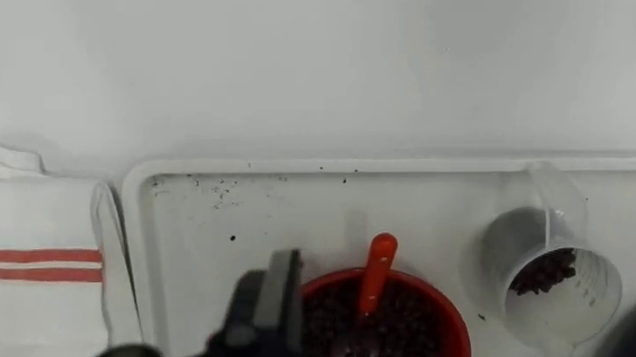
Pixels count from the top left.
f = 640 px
The point at (272,73) has a depth from the camera of 46.6 cm.
The point at (618,105) and the point at (272,73) sit about 25.7 cm from each other.
The point at (381,314) lies at roughly 49.8 cm from the camera.
